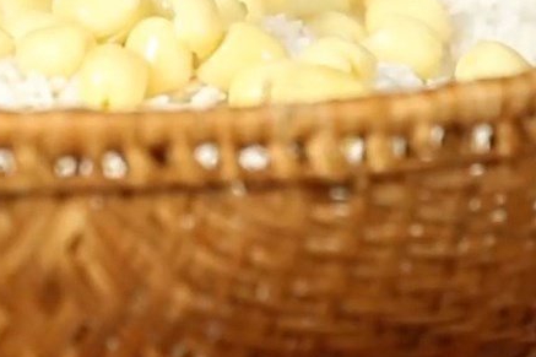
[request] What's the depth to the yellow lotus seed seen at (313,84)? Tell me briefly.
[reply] About 19.3 inches from the camera.
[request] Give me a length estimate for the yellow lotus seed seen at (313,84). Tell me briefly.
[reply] Around 0.6 inches, longest side.
